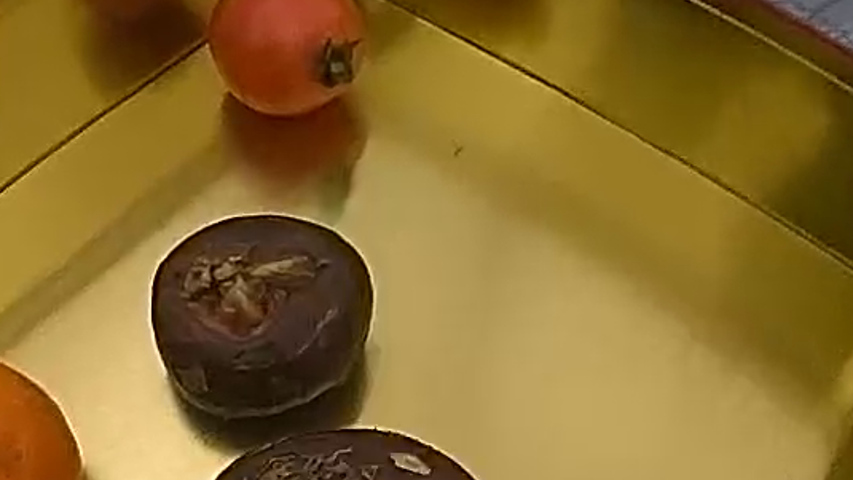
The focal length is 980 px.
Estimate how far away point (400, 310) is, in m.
0.19
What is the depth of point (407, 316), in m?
0.19
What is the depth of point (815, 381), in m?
0.17
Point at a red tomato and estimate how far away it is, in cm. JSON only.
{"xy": [284, 32], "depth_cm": 19.6}
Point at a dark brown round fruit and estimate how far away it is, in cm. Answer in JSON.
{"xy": [257, 306], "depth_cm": 16.1}
